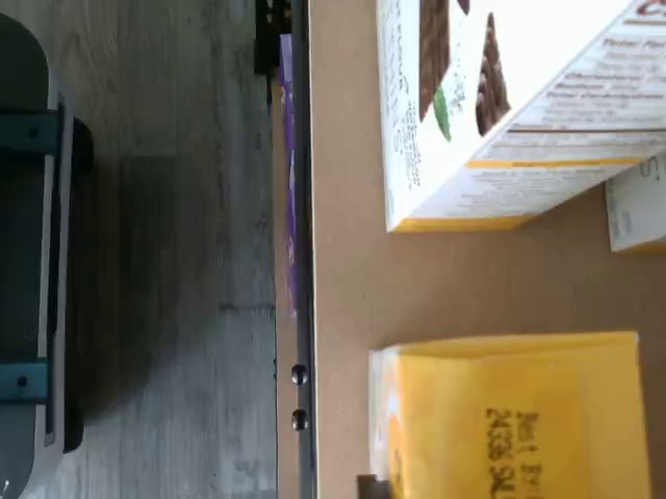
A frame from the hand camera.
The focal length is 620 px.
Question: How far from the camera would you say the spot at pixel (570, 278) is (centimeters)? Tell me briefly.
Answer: Its depth is about 25.8 cm.

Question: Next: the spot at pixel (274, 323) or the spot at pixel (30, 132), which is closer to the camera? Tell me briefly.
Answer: The nearer one is the spot at pixel (30, 132).

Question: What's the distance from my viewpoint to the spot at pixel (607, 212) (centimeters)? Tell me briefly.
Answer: It's about 26.5 cm away.

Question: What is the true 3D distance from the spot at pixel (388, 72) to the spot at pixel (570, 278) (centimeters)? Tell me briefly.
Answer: I'd say 11.1 cm.

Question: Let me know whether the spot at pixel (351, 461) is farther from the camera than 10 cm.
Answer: yes

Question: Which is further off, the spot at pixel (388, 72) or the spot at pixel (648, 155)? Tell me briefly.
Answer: The more distant is the spot at pixel (388, 72).

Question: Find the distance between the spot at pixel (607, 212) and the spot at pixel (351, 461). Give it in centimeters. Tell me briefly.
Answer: Estimated: 14.7 cm.

